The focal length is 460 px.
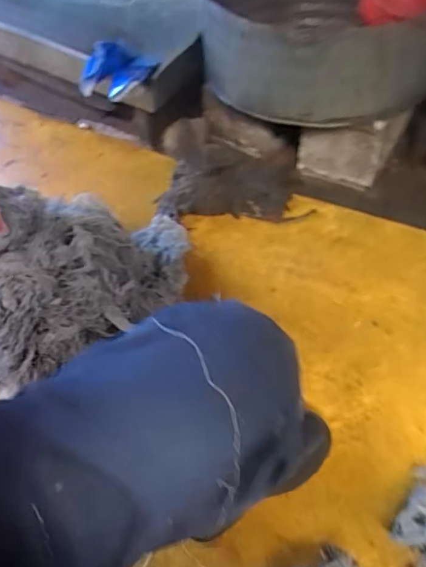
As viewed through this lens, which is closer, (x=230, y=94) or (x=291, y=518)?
(x=291, y=518)

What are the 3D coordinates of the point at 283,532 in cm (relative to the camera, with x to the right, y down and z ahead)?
(10.6, 37.3, 68.3)

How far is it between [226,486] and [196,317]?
135mm

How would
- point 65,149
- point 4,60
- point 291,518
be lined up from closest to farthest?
point 291,518, point 65,149, point 4,60

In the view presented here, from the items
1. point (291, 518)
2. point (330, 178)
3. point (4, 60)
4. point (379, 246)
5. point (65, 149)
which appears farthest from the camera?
point (4, 60)

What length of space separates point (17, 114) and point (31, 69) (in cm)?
13.4

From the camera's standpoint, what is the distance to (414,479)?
703 millimetres

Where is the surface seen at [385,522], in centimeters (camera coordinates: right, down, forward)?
(25.4, 35.4, 67.6)

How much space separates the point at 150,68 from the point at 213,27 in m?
0.167

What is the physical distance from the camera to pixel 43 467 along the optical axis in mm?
296

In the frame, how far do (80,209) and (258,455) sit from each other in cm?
62.8

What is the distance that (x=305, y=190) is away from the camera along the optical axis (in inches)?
42.04

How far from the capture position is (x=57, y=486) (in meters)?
0.291

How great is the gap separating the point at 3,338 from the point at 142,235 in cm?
39.1

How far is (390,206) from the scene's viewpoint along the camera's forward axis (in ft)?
3.524

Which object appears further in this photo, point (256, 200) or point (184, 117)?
point (184, 117)

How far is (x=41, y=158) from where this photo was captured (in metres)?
1.233

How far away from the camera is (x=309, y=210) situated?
3.422 ft

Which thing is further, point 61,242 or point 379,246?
point 379,246

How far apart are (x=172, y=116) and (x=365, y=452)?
2.950ft

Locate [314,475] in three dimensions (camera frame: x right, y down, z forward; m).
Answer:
(0.160, 0.304, 0.721)

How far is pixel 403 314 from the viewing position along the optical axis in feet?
2.899

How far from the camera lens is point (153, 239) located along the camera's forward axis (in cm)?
100.1
